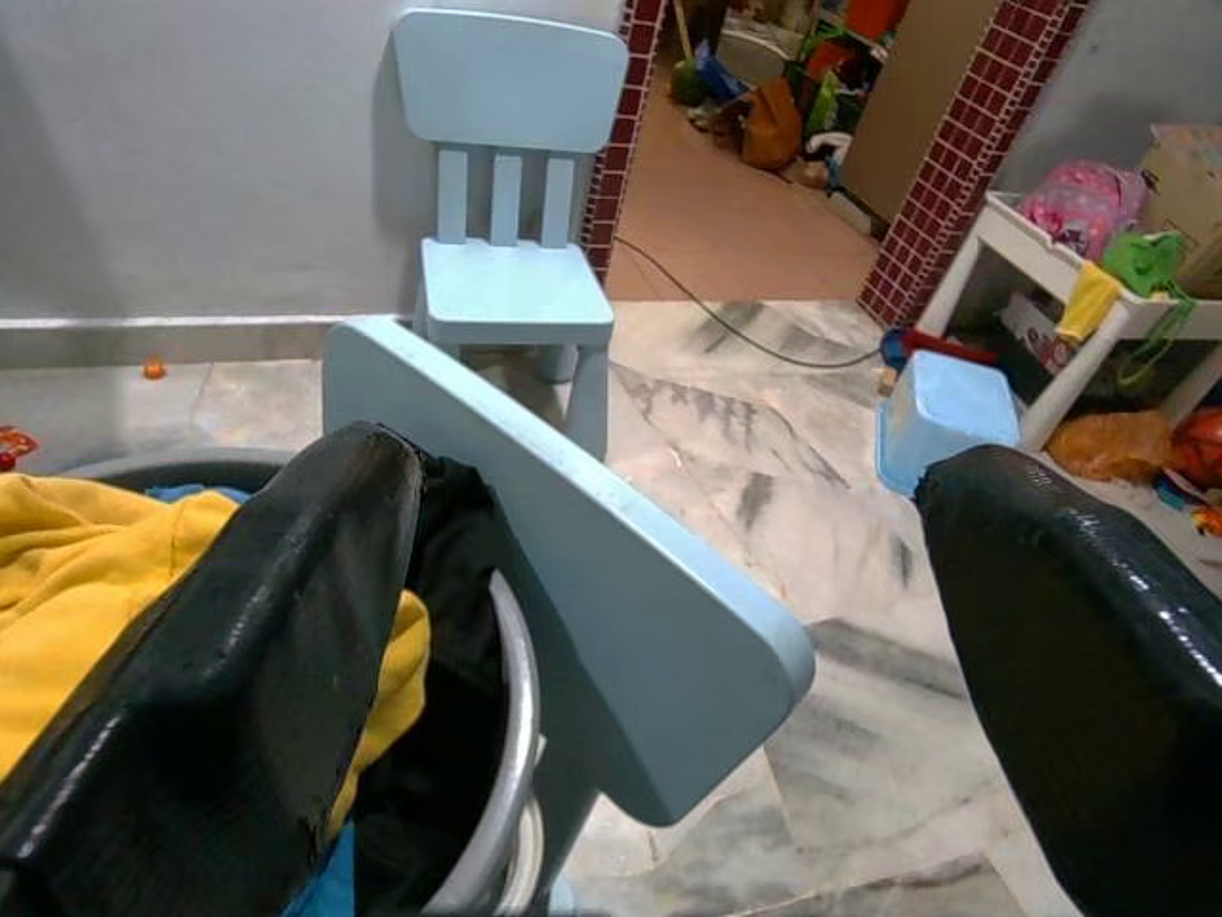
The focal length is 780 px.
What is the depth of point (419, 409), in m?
0.48
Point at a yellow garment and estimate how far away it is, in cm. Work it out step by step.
Location: (1096, 287)
Edge pixels: (1072, 339), (1105, 273)
Size in pixels = √((1105 − 1072)² + (339 − 273)²) = 74 px
Physical size ≈ 13.5 cm
Distance from the camera = focal length × physical size / size in pixels = 780 × 13.5 / 74 = 142.3 cm
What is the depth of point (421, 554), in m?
0.44
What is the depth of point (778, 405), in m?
1.61
